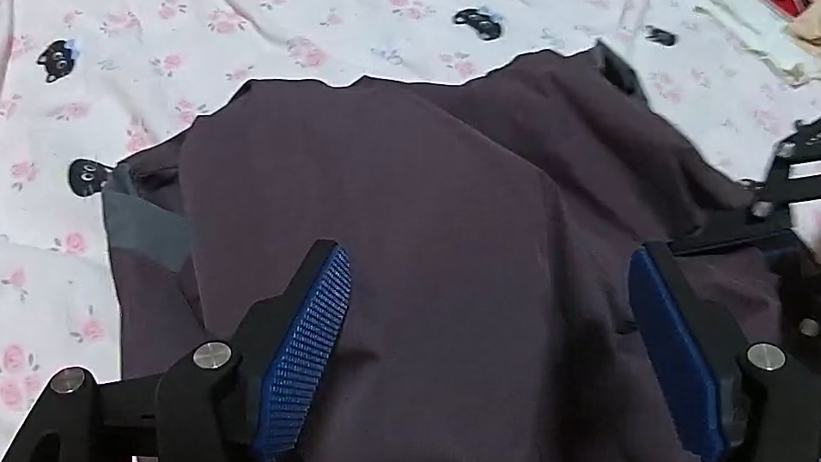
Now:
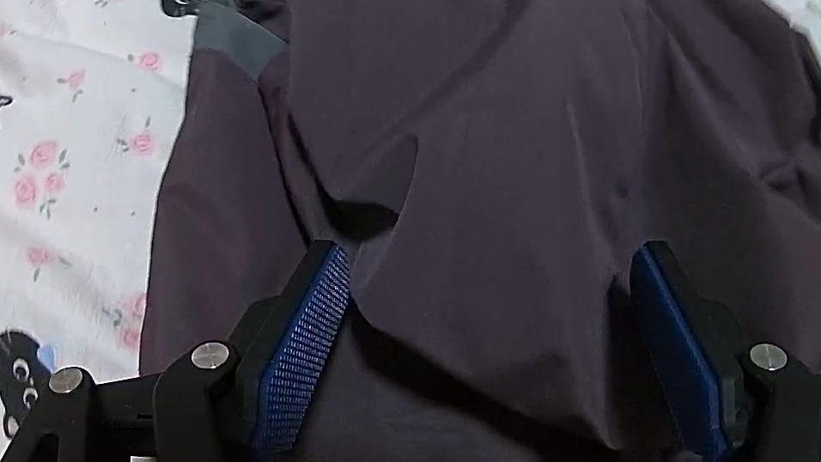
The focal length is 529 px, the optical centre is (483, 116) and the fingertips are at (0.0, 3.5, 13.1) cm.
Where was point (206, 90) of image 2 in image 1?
[132, 291]
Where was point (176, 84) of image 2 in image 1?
[103, 266]
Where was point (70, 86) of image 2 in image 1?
[15, 286]
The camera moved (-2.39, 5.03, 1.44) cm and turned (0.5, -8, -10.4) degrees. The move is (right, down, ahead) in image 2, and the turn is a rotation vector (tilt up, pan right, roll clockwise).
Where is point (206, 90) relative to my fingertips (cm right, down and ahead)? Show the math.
In image 1: (132, 291)
Lens distortion: too large to triangulate
Estimated depth ≈ 14.4 cm
Right of the camera ≈ -8.4 cm
Down from the camera ≈ -0.8 cm
From the fingertips = (right, down, depth) - fingertips = (-8.4, -0.8, 14.4) - (0.0, 3.5, 13.1) = (-8.4, -4.3, 1.3) cm
If I closed now, would that point be between the fingertips? no
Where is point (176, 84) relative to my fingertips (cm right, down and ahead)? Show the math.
In image 1: (103, 266)
Lens distortion: too large to triangulate
Estimated depth ≈ 18.2 cm
Right of the camera ≈ -12.0 cm
Down from the camera ≈ -1.3 cm
From the fingertips = (right, down, depth) - fingertips = (-12.0, -1.3, 18.2) - (0.0, 3.5, 13.1) = (-12.0, -4.8, 5.1) cm
If I closed now, would that point be between the fingertips? no
